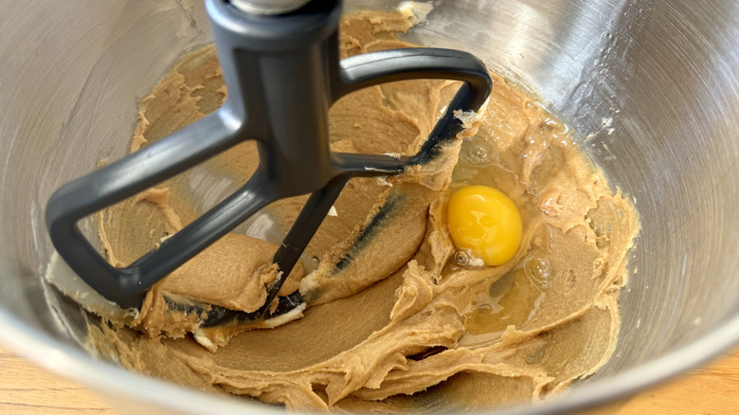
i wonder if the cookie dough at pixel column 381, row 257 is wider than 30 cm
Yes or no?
no
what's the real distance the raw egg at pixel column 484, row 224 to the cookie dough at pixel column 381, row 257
4.5 cm
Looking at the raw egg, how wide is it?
3.6 cm
